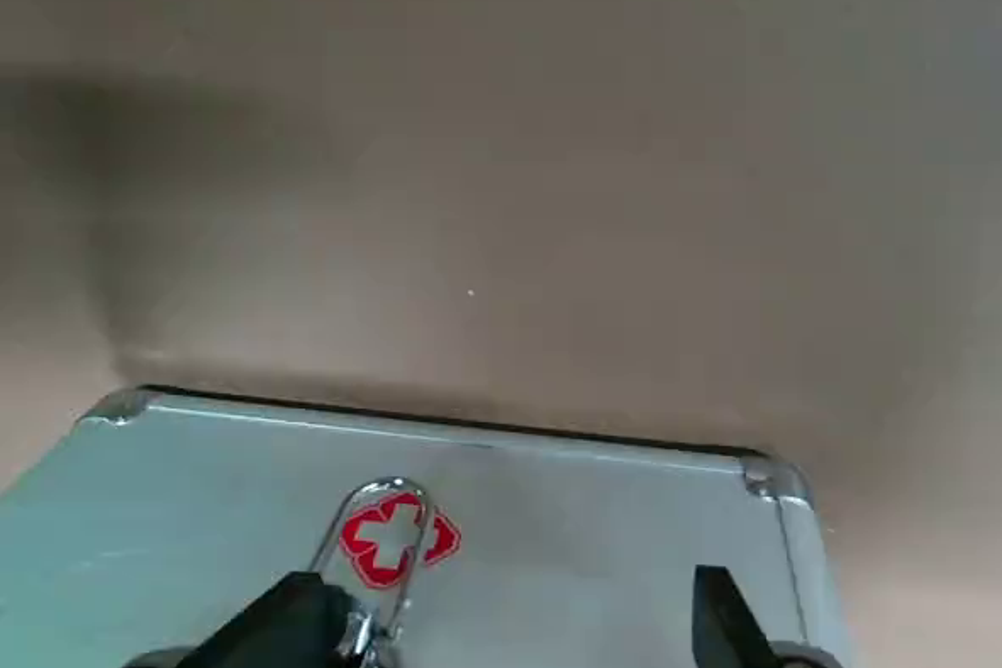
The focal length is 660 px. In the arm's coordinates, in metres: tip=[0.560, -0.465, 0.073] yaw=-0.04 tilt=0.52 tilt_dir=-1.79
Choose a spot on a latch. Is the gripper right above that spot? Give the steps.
Latch: at (367, 641)
Going straight down, the gripper lands at: (544, 389)
Gap right in the picture ≈ -0.029 m
Gap up in the picture ≈ -0.001 m
Picture right, in the arm's axes = (cos(yaw), sin(yaw)) = (cos(-0.04), sin(-0.04)) = (0.999, -0.040)
Picture up, in the arm's axes = (-sin(yaw), cos(yaw)) = (0.040, 0.999)
Move = gap right · picture right + gap up · picture up = -0.029 · (0.999, -0.040) + (-0.001) · (0.040, 0.999) = (-0.029, 0.000) m
Goal = tip + move = (0.560, -0.465) + (-0.029, 0.000) = (0.531, -0.465) m
Distance to move = √((-0.029)² + 0.000²) = 0.029 m
Lined up (within 0.02 m)? 0.029 ≥ 0.02, so no
